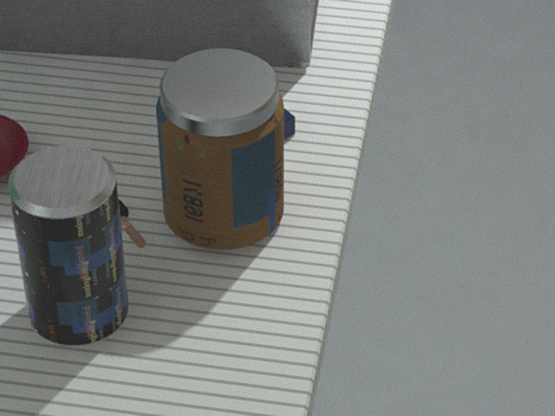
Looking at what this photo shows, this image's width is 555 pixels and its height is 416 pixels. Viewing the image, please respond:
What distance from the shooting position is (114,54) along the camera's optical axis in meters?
1.25

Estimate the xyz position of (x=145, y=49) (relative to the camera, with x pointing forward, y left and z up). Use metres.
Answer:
(1.241, 0.104, 0.124)

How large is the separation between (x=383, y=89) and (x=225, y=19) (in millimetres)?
1215

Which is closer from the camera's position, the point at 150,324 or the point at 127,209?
the point at 150,324

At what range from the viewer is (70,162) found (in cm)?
97.5

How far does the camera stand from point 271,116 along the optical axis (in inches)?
40.88

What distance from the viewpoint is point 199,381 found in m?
1.00

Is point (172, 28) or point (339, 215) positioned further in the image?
point (172, 28)

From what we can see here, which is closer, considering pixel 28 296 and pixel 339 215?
pixel 28 296

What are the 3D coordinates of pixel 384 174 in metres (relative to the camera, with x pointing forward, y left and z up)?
(2.257, -0.153, 0.048)

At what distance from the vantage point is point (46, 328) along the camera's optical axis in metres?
1.02

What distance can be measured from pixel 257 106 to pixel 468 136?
1.33 meters

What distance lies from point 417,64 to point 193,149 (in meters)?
1.46

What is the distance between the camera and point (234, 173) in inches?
40.89

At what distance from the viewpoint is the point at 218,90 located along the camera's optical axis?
1033mm

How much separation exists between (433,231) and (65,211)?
1.27 m

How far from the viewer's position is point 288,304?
105.4 centimetres
